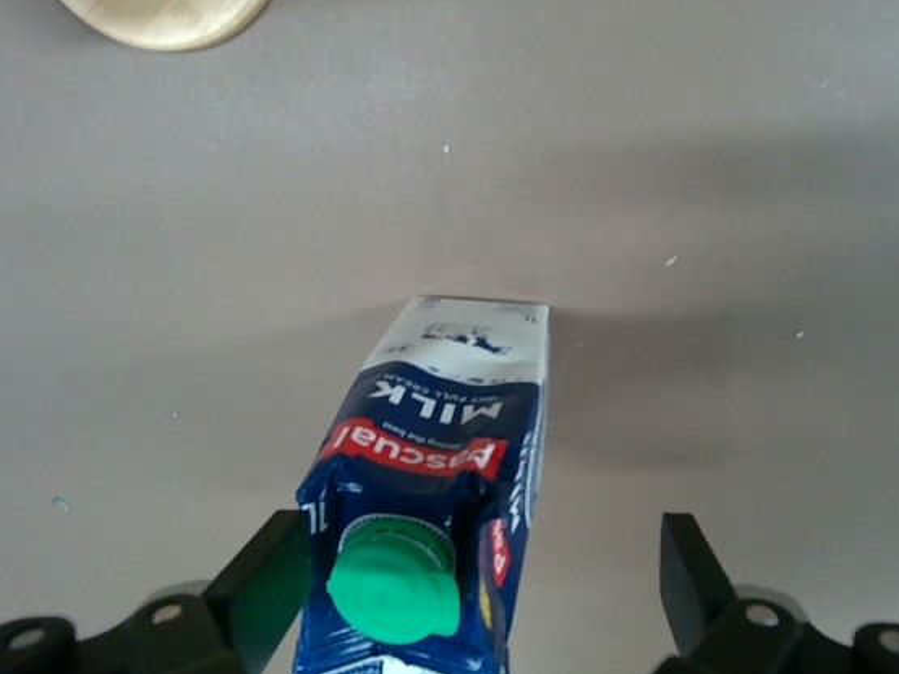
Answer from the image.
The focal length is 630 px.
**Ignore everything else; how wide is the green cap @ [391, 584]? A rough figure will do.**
3 cm wide.

